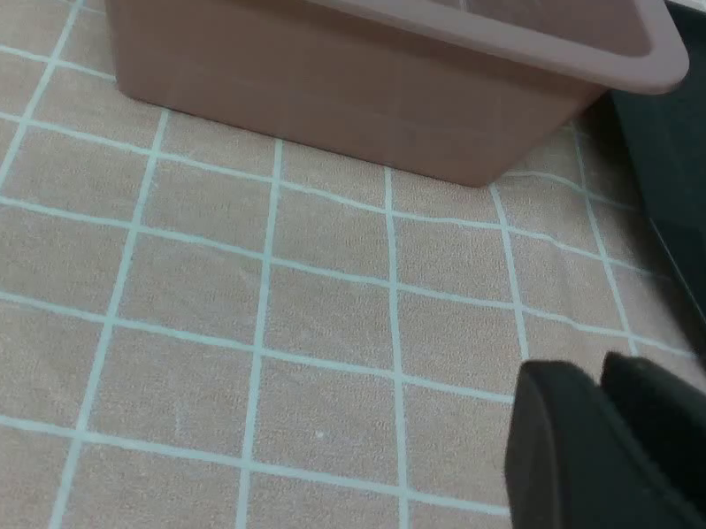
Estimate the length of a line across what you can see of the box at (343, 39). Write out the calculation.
Physical size ≈ 21.3 cm
Edge pixels: (112, 39), (681, 39)
Size in pixels = 681 − 112 = 569 px
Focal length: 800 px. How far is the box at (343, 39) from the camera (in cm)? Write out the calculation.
Depth = focal length × physical size / size in pixels = 800 × 21.3 / 569 = 29.9 cm
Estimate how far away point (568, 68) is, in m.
0.268
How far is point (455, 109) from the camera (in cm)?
30.4
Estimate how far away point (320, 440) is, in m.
0.248
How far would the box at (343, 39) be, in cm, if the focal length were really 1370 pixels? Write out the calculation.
Depth = focal length × physical size / size in pixels = 1370 × 21.3 / 569 = 51.3 cm
